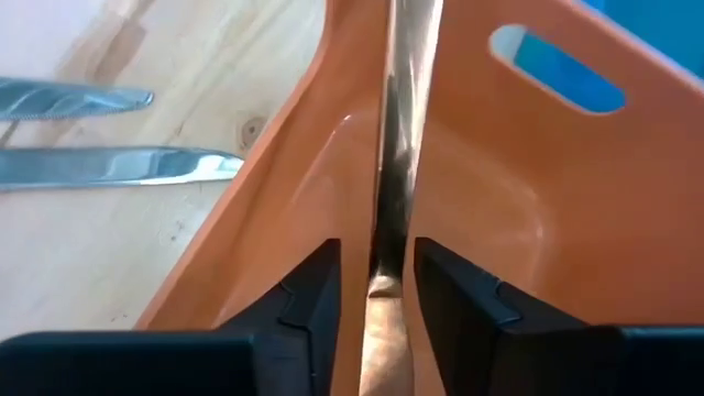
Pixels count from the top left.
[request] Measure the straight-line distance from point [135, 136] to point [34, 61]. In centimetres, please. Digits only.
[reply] 5.3
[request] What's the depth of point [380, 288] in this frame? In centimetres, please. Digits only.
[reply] 10.5
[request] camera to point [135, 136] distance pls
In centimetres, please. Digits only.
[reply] 15.1
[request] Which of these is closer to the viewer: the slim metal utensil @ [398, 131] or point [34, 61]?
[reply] slim metal utensil @ [398, 131]
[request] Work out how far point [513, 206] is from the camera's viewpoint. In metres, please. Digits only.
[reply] 0.169
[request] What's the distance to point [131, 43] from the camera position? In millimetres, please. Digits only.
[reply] 159
